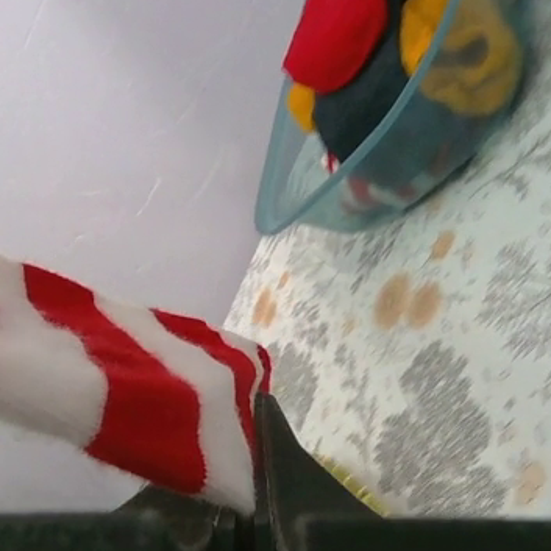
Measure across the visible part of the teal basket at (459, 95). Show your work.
Physical size ≈ 22.5 cm
Opposite edges: (257, 214), (526, 8)
Apparent size = √((526 - 257)² + (214 - 8)²) = 339 px
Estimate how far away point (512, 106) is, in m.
0.35
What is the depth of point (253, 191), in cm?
78.0
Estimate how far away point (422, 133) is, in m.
0.33
